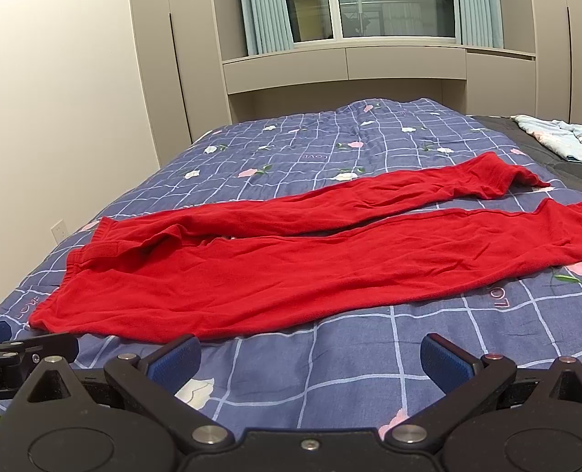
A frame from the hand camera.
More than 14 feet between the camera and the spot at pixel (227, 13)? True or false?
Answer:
false
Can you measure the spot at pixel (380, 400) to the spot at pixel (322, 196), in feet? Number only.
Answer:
1.3
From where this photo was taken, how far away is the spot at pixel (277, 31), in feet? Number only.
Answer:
6.4
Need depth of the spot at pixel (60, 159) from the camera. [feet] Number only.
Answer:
4.1
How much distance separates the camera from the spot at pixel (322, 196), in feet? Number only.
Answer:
1.8
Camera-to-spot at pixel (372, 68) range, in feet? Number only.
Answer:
5.4
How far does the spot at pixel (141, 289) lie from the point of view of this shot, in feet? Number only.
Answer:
1.2
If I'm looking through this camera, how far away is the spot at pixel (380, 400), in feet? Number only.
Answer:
0.6
